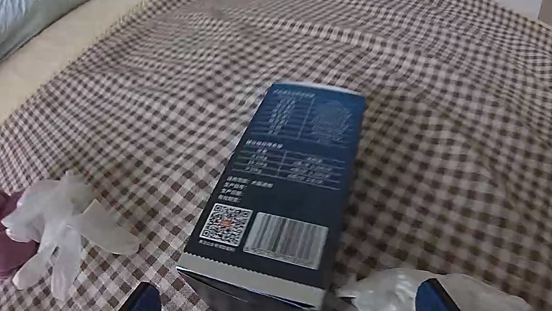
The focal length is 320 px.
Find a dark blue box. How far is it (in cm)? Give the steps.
Pixel: (286, 189)
Edge pixels: (214, 188), (342, 217)
Apparent size = sqrt((342 - 214)^2 + (217 - 188)^2) = 131 px
Physical size: about 5.8 cm
Distance = focal length * physical size / apparent size = 320 * 5.8 / 131 = 14.2 cm
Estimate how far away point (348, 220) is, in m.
0.197
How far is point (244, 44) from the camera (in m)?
0.346
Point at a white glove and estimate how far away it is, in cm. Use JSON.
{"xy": [63, 220], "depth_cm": 17.9}
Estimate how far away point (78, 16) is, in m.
0.646
